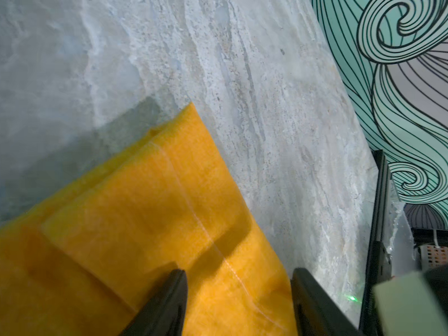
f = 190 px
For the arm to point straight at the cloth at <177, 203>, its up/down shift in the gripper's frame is 2.3 cm up.
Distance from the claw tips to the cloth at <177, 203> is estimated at 4.9 cm.
